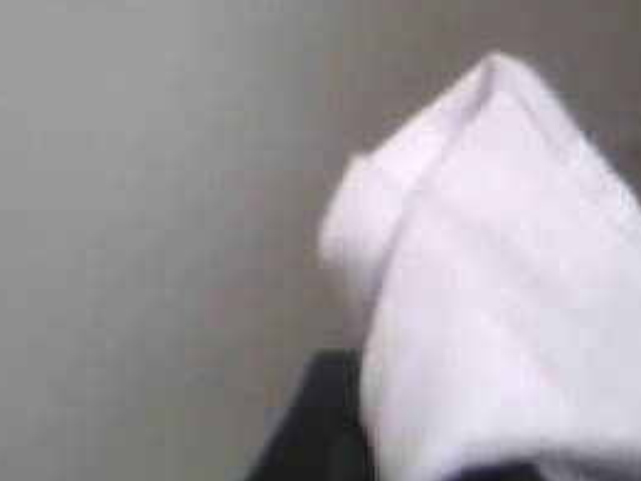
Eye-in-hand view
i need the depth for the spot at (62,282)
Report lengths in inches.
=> Along the camera's viewing axis, the spot at (62,282) is 28 inches out.
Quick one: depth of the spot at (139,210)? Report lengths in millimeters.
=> From the lens, the spot at (139,210) is about 684 millimeters away.
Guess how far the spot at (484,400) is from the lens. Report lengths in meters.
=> In this image, the depth of the spot at (484,400) is roughly 0.10 meters.
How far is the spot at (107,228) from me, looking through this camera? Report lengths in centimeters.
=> Measured from the camera, the spot at (107,228) is 69 centimeters away.
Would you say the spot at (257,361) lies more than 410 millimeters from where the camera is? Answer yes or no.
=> yes
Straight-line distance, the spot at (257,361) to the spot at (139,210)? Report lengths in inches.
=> In the real scene, the spot at (257,361) and the spot at (139,210) are separated by 7 inches, point to point.
